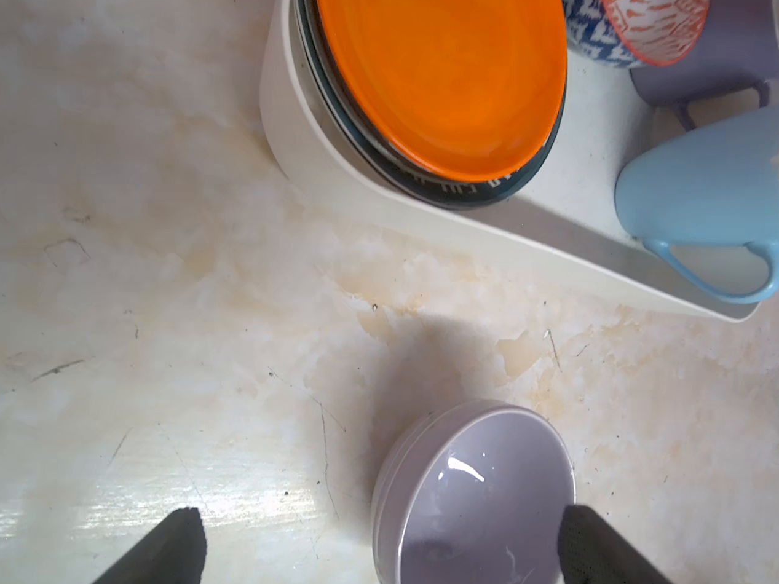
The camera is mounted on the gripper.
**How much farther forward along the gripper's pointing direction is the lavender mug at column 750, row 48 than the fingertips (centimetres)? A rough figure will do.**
Still 24 cm.

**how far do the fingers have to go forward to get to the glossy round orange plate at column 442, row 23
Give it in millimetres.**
Roughly 186 mm.

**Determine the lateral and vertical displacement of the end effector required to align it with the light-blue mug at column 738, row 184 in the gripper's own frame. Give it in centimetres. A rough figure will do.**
The gripper should go 22 cm right and 4 cm up.

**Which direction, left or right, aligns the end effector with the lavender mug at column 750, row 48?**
Right, as far as I can tell.

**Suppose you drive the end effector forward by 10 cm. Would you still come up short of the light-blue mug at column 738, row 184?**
Yes.

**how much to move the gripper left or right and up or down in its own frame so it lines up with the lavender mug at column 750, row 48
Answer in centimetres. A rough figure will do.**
The in-plane displacement from the gripper axis to the lavender mug at column 750, row 48 amounts to 25 cm right and 11 cm up.

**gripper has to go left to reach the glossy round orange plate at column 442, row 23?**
No.

